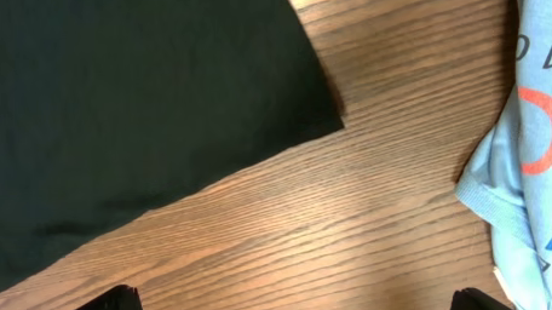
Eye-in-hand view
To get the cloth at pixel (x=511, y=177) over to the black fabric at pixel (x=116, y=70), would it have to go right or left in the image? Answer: left
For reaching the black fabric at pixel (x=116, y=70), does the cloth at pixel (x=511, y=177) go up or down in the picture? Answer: up
